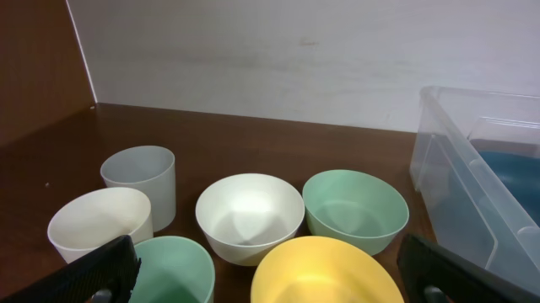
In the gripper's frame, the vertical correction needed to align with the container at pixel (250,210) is 15.1 centimeters down.
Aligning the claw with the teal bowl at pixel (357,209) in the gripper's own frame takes 11.5 centimeters to the right and 15.8 centimeters down.
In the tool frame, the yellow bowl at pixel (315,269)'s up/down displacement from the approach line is 14.8 centimeters down.
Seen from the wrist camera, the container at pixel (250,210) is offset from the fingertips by 2.7 centimeters to the left.
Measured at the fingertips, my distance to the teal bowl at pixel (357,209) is 29.8 centimeters.
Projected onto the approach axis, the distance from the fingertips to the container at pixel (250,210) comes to 21.3 centimeters.
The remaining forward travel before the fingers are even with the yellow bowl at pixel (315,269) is 11.8 centimeters.
